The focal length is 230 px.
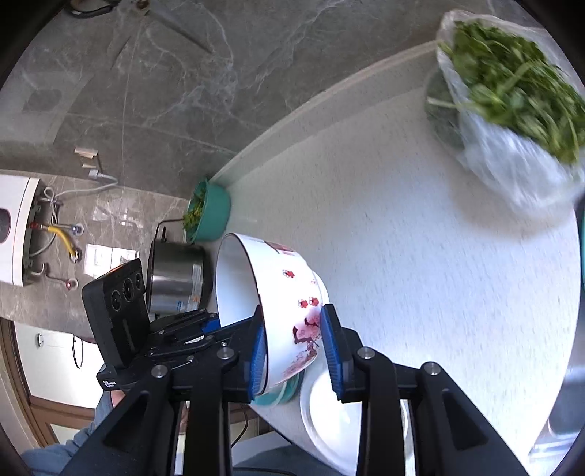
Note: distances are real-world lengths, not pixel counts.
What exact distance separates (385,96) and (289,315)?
0.901 ft

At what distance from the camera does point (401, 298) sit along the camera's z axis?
20.9 cm

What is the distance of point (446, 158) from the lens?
7.04 inches

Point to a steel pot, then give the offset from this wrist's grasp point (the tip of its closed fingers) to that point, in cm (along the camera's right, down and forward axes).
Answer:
(179,278), offset (-29.9, 3.1, 40.6)

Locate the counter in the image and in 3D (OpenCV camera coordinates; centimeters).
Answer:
(402, 238), at (11.6, -1.5, 21.6)

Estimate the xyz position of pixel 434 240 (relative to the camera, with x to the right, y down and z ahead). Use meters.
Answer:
(0.140, -0.012, 0.188)

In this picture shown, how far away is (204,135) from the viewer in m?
0.350

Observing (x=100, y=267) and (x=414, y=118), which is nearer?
(x=414, y=118)

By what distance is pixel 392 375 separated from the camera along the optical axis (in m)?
0.065

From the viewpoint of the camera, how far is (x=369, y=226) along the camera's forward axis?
0.824 feet

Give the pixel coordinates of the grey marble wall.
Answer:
[183, 73]

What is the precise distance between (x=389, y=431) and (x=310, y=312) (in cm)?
8.6

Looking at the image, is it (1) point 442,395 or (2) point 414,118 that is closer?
(1) point 442,395

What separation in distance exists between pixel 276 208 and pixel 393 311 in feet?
0.899

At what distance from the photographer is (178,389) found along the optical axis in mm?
62

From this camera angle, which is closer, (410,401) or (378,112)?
(410,401)

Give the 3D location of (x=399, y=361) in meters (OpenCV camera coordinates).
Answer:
(0.112, 0.114, 0.196)

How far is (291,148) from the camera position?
38.4 cm

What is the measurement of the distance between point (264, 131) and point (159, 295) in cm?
46.6

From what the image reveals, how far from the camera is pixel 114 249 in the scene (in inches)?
23.83
